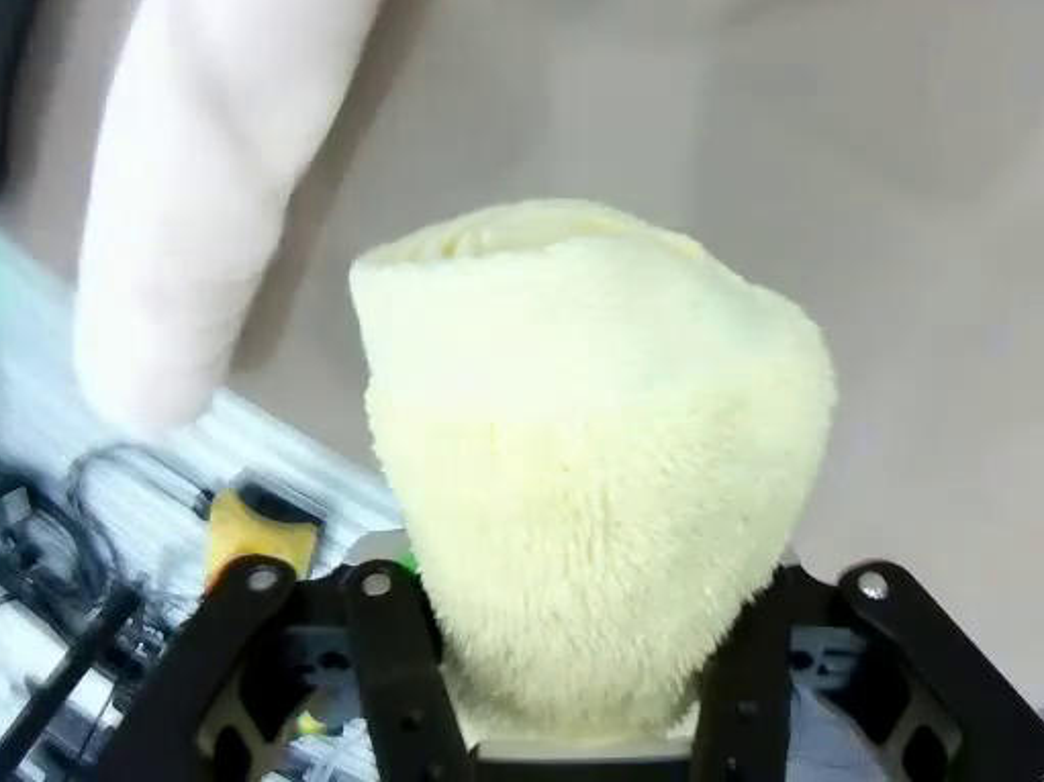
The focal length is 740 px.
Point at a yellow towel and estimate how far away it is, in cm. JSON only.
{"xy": [589, 435], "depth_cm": 8.6}
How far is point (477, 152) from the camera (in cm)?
26.9
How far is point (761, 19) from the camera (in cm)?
23.8
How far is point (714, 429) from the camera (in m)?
0.089
